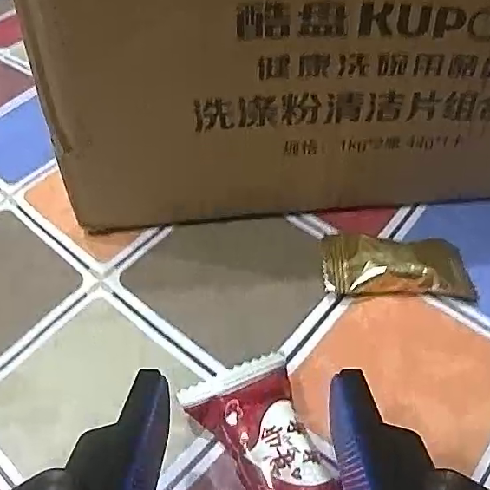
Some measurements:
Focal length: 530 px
If x runs from the photo's left edge rightward, is the gold packet at (395, 267)'s x minus the red sweet packet at (286, 467)'s x negative?
no
Suppose the gold packet at (395, 267) is dragged straight away from the red sweet packet at (286, 467). Which way does it move in the camera's view, left or right?
right
